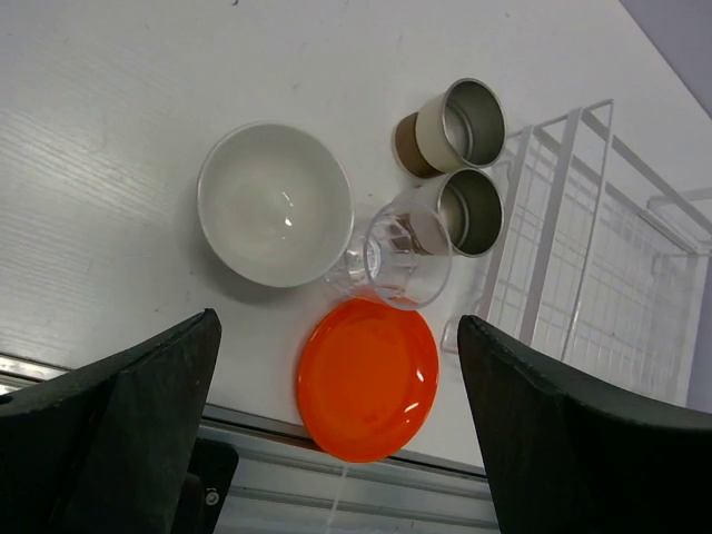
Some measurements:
left or right from the gripper to the bowl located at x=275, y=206	left
the orange-red plate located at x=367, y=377 distance from fingertips	27 cm
